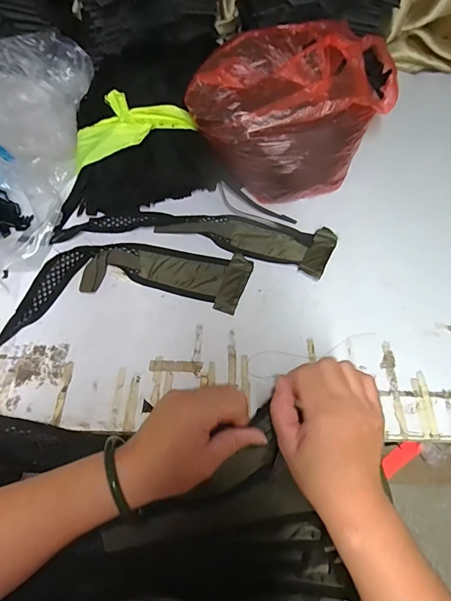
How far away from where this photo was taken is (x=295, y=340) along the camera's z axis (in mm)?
548

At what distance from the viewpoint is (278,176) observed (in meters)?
0.617

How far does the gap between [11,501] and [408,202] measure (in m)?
0.656

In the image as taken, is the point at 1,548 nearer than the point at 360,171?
Yes

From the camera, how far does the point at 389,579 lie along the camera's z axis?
28.6 cm

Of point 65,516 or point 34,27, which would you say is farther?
point 34,27

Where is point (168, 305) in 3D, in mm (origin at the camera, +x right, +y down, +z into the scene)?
(-80, 8, 571)

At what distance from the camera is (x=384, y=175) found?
68.9 cm

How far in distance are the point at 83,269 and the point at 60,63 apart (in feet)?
1.510

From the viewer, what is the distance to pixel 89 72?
2.533 ft

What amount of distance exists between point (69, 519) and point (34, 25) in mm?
810

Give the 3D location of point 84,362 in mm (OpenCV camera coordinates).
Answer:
(-184, 81, 532)

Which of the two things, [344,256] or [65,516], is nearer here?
[65,516]

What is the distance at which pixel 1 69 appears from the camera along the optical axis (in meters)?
0.767

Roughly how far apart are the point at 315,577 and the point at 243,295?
1.113 ft

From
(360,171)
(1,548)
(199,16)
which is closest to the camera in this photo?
(1,548)

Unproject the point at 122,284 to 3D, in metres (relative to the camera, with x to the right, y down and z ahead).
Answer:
(-0.148, -0.023, 0.585)

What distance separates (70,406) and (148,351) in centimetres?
11.5

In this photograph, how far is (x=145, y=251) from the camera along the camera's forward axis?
1.979 ft

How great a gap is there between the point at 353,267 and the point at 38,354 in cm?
45.6

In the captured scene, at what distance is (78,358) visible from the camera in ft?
1.749

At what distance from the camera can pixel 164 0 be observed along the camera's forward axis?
69.9cm

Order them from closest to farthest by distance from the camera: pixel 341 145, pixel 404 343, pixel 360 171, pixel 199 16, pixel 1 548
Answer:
pixel 1 548 < pixel 404 343 < pixel 341 145 < pixel 360 171 < pixel 199 16
